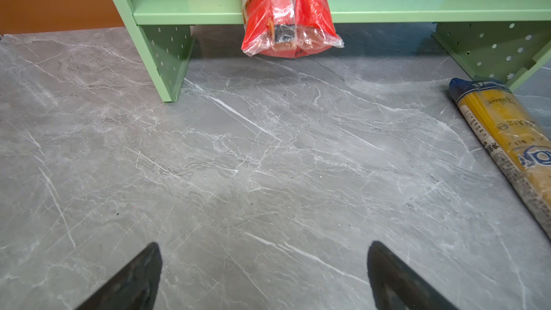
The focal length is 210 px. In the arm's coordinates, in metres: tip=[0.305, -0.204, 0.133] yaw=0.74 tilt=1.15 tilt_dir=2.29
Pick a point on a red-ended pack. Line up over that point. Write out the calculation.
Red-ended pack: pixel (290, 29)
Going straight down, the gripper lands at: (258, 287)
Gap right in the picture ≈ 0.019 m
Gap up in the picture ≈ 0.133 m
Picture right, in the arm's axes = (cos(yaw), sin(yaw)) = (cos(0.74), sin(0.74)) = (0.738, 0.674)
Picture up, in the arm's axes = (-sin(yaw), cos(yaw)) = (-0.674, 0.738)
Move = gap right × picture right + gap up × picture up = 0.019 × (0.738, 0.674) + 0.133 × (-0.674, 0.738) = (-0.076, 0.111) m
Goal = tip + move = (0.305, -0.204) + (-0.076, 0.111) = (0.229, -0.093) m
Distance to move = √((-0.076)² + 0.111²) = 0.135 m
Already lined up (within 0.02 m)? 0.135 ≥ 0.02, so no
